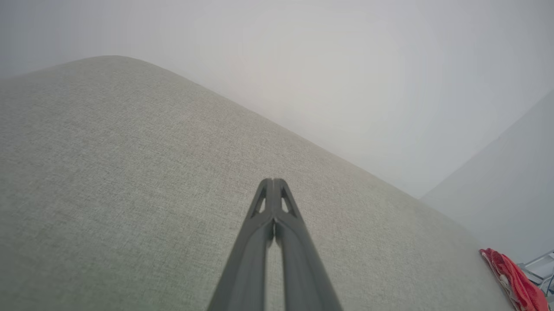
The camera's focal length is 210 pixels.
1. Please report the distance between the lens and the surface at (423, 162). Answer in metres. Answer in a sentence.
Looking through the camera, the surface at (423, 162) is about 0.72 m away.
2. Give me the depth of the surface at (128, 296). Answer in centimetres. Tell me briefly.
The depth of the surface at (128, 296) is 14 cm.
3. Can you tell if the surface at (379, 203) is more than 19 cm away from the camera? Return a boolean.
True
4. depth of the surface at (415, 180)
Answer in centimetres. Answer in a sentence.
In camera coordinates, the surface at (415, 180) has a depth of 76 cm.
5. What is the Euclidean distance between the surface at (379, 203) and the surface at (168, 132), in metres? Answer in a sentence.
The actual distance between the surface at (379, 203) and the surface at (168, 132) is close to 0.35 m.
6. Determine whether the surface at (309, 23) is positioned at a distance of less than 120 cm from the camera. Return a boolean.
True
